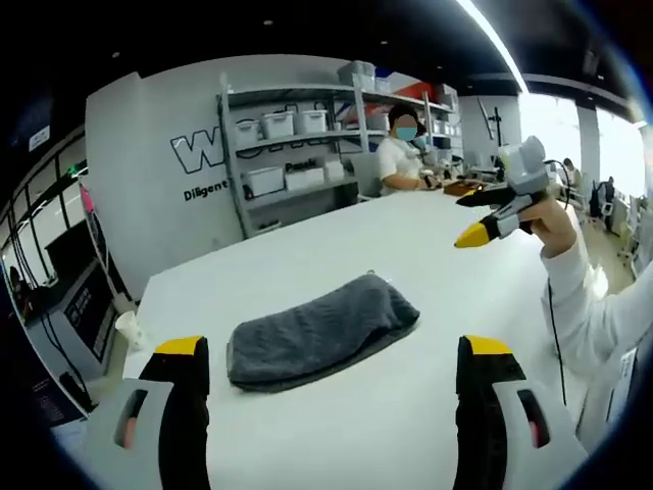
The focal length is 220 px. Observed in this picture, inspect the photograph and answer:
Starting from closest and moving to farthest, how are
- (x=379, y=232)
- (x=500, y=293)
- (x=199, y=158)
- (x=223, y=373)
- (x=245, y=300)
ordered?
(x=223, y=373)
(x=500, y=293)
(x=245, y=300)
(x=379, y=232)
(x=199, y=158)

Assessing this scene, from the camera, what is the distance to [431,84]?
3691mm

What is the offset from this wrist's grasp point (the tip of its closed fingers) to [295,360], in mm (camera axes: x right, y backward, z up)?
(-56, -199, -145)

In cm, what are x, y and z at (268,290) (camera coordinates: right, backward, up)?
(-16.3, -55.2, -12.2)

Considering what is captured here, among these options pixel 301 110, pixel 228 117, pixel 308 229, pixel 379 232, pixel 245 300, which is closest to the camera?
pixel 245 300

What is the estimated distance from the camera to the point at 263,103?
84.63 inches

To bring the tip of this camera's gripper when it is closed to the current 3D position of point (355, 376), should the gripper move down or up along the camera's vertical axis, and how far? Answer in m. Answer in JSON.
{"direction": "down", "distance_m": 0.160}

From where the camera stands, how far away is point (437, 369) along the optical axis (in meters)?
0.28

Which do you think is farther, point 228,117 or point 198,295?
point 228,117

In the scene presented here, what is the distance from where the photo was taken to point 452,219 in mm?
832

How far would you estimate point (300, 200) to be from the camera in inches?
109.85

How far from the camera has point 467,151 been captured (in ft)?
15.86

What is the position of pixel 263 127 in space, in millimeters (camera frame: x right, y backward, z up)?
(-653, -1834, 1153)

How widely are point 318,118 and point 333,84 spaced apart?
3.964 ft

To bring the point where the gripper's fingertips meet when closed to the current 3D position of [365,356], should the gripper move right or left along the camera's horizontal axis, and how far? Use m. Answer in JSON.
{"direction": "right", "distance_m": 0.063}

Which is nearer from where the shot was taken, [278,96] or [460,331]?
[460,331]

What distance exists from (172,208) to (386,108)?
11.533 feet

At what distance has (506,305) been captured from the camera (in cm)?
34.6

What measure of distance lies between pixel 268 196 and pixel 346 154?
1.47 meters

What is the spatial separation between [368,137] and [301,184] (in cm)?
148.7

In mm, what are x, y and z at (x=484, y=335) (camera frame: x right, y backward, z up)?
(290, -304, -171)

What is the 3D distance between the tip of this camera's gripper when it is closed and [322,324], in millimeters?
282

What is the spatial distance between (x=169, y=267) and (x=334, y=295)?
2484 mm

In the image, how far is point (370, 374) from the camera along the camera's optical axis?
29.7 centimetres

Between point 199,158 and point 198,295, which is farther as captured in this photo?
point 199,158

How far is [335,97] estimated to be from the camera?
2.45m

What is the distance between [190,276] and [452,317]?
0.82 m
